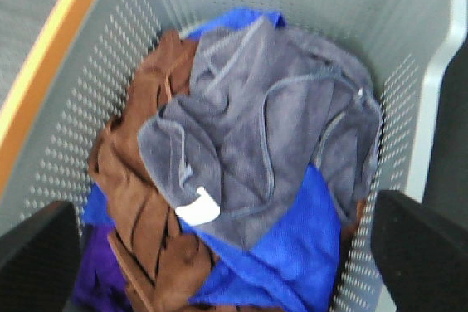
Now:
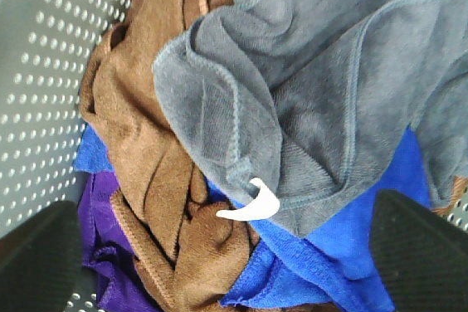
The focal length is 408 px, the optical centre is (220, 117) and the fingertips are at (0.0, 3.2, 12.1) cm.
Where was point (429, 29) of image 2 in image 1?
[303, 98]
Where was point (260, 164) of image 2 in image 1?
[204, 179]
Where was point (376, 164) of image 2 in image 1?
[289, 189]
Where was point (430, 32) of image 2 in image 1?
[304, 100]
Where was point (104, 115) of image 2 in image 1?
[105, 172]
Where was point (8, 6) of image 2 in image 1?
[53, 93]
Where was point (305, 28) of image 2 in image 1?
[235, 107]
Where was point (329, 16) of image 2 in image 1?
[247, 98]
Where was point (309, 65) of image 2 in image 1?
[240, 128]
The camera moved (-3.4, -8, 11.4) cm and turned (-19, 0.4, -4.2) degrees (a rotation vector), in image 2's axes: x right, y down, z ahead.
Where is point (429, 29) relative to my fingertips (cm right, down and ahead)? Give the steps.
Match in image 1: (303, 98)
Lens distortion: small
Corrected for the turn = (303, 98) rotated by (19, -0.4, 4.2) degrees = (312, -38)
Shift in x = 312 - 429 = -117 px
Pixels from centre = 312 - 220 = 92 px
Depth = (focal length · move right - pixels from centre · move ahead) / shift = (408 · (-3.4) - 92 · 11.4) / (-117) = (-1387.2 - 1048.8) / (-117) = -2436 / (-117) = 20.8 cm
Right of the camera ≈ 10.4 cm
Down from the camera ≈ -4.4 cm
Offset = (right, down, depth) - fingertips = (10.4, -4.4, 20.8) - (0.0, 3.2, 12.1) = (10.4, -7.6, 8.7) cm
Between the fingers? no
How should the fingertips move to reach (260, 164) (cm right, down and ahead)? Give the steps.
Match in image 1: (204, 179)
Lens distortion: small
Corrected for the turn = (204, 179) rotated by (19, -0.4, 4.2) degrees = (202, 41)
Shift in y = 41 - 164 = -123 px
Pixels from centre = 41 - 117 = -76 px
Depth = (focal length · move down - pixels from centre · move ahead) / shift = (408 · (-8) - (-76) · 11.4) / (-123) = (-3264 - (-866.4)) / (-123) = -2397.6 / (-123) = 19.5 cm
Right of the camera = (x - centre x) · depth / focal length = (260 - 220) · 19.5 / 408 = 1.9 cm
Down from the camera = (y - centre y) · depth / focal length = (164 - 117) · 19.5 / 408 = 2.2 cm
Offset = (right, down, depth) - fingertips = (1.9, 2.2, 19.5) - (0.0, 3.2, 12.1) = (1.9, -1.0, 7.4) cm
Between the fingers? no
